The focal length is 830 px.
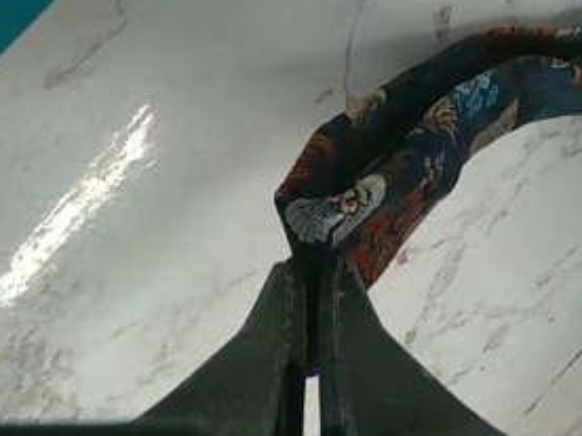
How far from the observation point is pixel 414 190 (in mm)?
159

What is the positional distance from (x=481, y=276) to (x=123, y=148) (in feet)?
0.56

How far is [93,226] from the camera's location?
0.19 m

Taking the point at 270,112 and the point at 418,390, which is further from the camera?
the point at 270,112

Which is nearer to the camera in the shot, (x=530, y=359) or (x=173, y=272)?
(x=173, y=272)

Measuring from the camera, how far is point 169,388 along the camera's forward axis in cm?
24.2

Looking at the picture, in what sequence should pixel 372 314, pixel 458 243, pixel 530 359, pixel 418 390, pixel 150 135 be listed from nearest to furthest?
pixel 418 390 → pixel 372 314 → pixel 150 135 → pixel 458 243 → pixel 530 359

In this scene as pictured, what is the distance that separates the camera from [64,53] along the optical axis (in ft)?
0.55

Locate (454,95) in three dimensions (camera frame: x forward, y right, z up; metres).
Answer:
(0.197, 0.039, 0.029)

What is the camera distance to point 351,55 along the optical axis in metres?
0.21

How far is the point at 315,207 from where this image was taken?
14.6cm

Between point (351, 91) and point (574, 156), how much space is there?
0.411 ft

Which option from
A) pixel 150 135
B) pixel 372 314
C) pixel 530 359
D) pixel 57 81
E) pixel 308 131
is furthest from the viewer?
pixel 530 359

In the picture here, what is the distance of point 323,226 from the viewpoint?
0.471 ft

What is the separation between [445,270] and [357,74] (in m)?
0.10

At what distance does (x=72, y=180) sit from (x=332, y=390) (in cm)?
11.1

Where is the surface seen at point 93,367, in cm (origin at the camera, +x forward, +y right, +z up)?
(21.9, -5.1, -3.9)

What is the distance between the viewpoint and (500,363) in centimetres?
36.1

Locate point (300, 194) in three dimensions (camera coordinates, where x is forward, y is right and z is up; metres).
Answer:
(0.151, 0.002, 0.004)

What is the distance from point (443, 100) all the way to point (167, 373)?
110mm

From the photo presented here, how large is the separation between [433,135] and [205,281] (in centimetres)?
8.1

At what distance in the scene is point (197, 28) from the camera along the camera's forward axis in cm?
18.0
